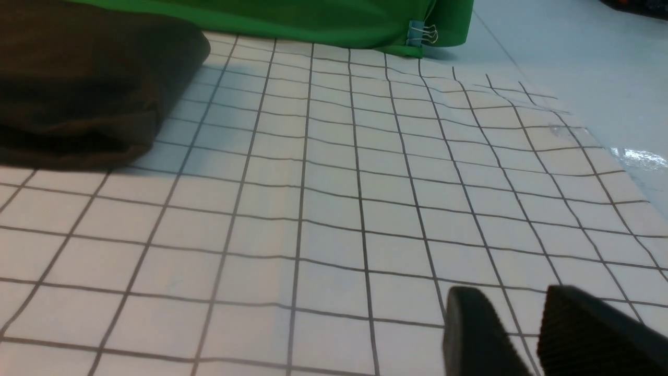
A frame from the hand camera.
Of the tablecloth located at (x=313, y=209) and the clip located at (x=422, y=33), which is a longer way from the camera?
The clip
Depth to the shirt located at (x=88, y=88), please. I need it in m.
0.338m
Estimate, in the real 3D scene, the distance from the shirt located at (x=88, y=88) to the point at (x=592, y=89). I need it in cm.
62.4cm
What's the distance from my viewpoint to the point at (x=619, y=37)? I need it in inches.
36.1in
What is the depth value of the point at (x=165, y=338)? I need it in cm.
24.8cm
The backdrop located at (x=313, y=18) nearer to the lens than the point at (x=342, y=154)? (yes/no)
No
